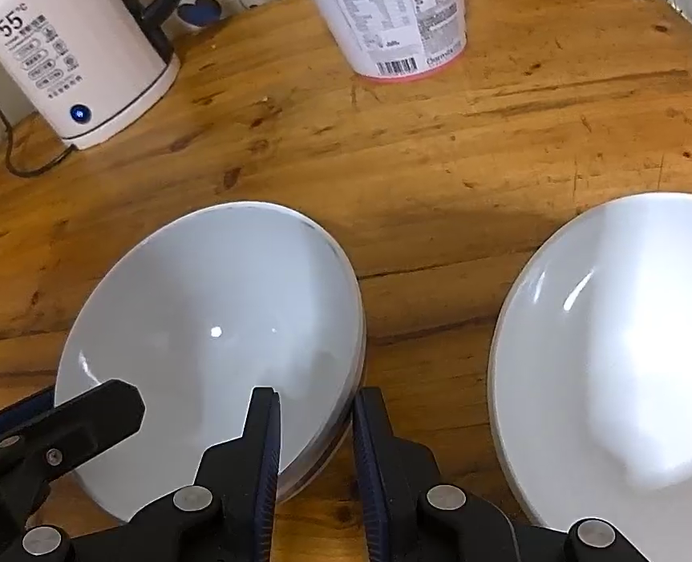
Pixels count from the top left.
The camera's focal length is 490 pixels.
Is the white plate at (672, 397) less than 80 millimeters from the camera? Answer: Nope.
Is pixel (678, 268) less than 92 millimeters from the camera? Answer: Nope.
Is pixel (447, 400) less than 130 millimeters from the camera? Answer: Nope.
Is pixel (258, 501) less than 48 millimeters from the camera? Answer: Nope.
Is pixel (290, 76) less than 200 millimeters from the camera? Answer: Nope.
Is pixel (192, 450) less than 100 millimeters from the camera? Answer: Nope.
For pixel (645, 185) and pixel (432, 507), which is farther from the camera? Answer in a sentence. Answer: The more distant is pixel (645, 185).
